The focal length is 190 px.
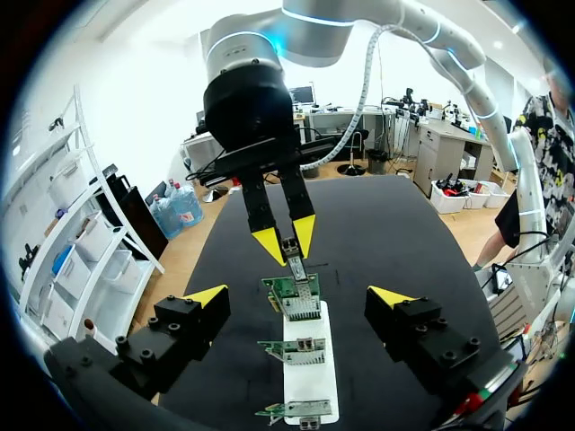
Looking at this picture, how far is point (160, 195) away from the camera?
1.837 metres

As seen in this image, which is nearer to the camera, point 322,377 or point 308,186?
point 322,377

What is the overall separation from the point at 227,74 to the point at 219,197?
7.730ft

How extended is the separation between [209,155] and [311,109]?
1858mm

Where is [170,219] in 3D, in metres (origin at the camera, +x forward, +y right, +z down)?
(1.659, -1.314, 0.000)

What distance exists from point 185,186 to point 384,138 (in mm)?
2612

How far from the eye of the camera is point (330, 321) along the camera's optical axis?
0.967ft

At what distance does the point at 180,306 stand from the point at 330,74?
3.035m

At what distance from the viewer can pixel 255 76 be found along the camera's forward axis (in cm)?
10.8

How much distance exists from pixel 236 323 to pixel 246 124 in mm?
331

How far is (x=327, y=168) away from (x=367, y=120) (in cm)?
97.0

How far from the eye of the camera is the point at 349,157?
2484 mm

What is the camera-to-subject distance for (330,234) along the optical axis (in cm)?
46.1

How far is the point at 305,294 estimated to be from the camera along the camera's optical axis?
22.5cm

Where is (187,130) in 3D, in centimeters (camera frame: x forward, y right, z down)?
(233.5, -168.3, -137.4)

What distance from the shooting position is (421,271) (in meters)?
0.333

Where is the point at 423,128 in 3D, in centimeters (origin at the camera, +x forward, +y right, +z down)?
(148.1, 133.2, -95.0)

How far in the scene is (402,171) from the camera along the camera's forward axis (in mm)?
2191

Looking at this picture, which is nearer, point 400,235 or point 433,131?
point 400,235

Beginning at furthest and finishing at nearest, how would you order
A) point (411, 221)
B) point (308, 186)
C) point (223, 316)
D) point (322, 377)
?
point (308, 186)
point (411, 221)
point (322, 377)
point (223, 316)

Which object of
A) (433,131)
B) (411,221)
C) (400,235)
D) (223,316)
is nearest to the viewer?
(223,316)

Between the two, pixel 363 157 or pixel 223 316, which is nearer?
pixel 223 316

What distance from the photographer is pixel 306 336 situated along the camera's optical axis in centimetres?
27.5
